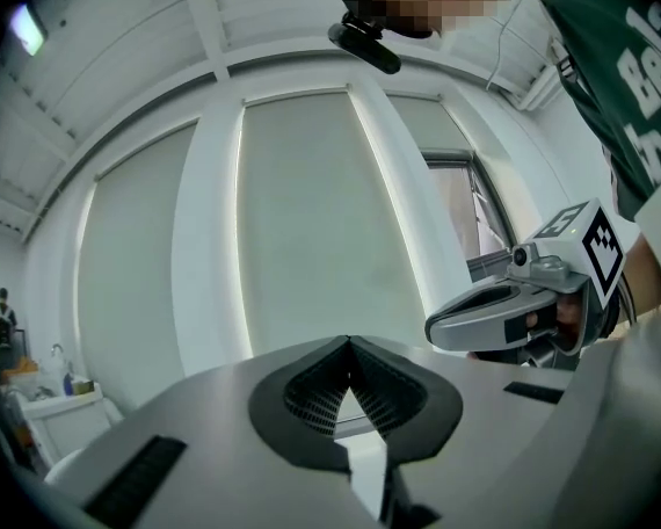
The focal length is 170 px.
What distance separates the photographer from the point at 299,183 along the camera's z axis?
0.776 m

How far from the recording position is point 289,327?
26.53 inches

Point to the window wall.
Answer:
(298, 210)

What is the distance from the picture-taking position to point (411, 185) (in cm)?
59.9

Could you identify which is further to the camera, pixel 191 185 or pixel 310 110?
pixel 310 110

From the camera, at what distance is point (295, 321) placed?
2.223ft

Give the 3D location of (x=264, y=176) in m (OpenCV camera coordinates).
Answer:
(-0.332, -0.430, 0.788)

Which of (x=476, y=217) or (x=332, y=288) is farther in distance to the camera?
(x=476, y=217)

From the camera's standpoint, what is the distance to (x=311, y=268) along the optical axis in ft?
2.327

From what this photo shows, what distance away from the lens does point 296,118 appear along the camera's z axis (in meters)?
0.856

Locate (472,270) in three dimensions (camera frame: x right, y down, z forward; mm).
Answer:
(747, 44, 759)

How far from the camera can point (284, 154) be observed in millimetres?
809

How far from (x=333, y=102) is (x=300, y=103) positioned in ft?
0.703

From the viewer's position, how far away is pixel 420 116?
35.07 inches

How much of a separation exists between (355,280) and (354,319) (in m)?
0.157

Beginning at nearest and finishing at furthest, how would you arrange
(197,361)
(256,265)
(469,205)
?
1. (197,361)
2. (256,265)
3. (469,205)

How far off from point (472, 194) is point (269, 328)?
1.505 meters

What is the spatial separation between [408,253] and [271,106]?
4.127ft
